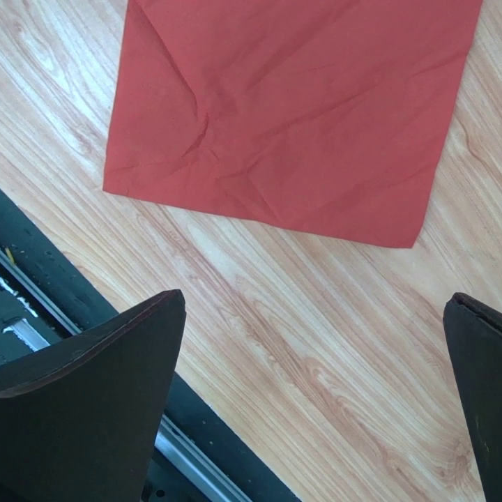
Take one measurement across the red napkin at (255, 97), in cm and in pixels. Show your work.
Physical size ≈ 20.1 cm
Edges: (118, 77), (448, 125)
Size in the image = sqrt((448 - 118)^2 + (125 - 77)^2) = 333 px
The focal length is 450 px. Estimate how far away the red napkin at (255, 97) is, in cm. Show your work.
Depth = focal length * physical size / size in the image = 450 * 20.1 / 333 = 27.2 cm
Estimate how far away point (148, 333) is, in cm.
12.0
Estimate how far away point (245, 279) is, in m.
0.30
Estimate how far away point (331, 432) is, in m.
0.33
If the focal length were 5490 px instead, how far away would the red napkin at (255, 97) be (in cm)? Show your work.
Depth = focal length * physical size / size in the image = 5490 * 20.1 / 333 = 331.4 cm
